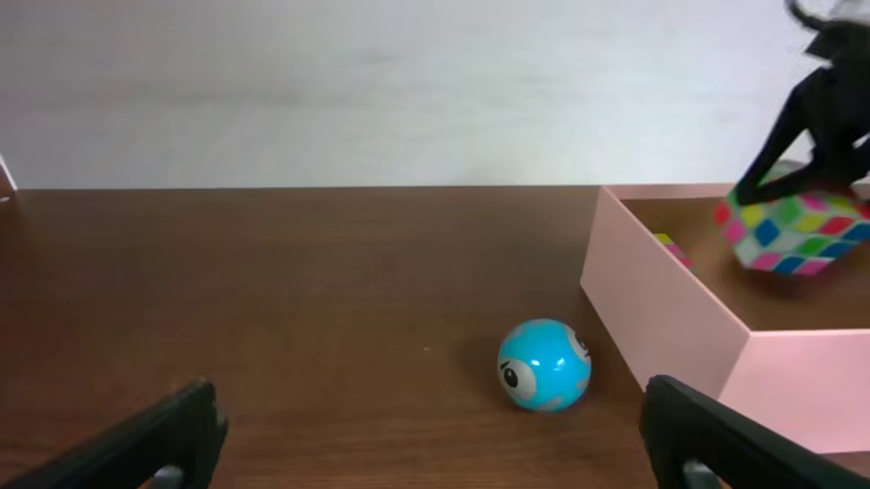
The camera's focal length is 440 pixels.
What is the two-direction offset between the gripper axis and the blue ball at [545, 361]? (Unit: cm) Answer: 6.6 cm to the right / 10.7 cm down
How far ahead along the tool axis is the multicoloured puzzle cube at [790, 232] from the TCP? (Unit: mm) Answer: about 182 mm
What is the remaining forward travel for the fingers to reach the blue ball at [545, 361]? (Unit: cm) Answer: about 13.7 cm
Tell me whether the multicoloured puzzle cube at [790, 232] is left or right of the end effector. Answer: right
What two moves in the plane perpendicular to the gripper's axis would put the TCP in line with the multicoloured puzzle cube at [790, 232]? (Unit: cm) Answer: 22.5 cm to the right / 4.2 cm down
